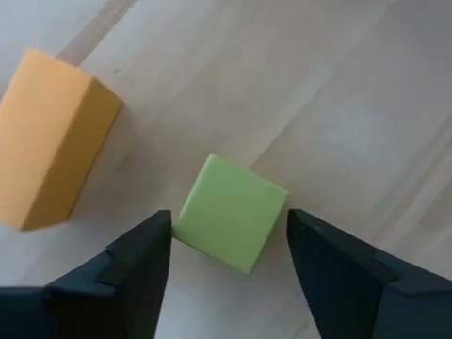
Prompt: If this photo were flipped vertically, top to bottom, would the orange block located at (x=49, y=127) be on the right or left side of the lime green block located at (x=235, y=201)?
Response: Left

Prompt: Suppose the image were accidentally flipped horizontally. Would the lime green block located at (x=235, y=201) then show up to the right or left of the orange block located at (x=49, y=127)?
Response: Left

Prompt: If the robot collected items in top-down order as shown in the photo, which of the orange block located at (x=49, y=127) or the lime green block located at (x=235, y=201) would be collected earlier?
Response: The orange block

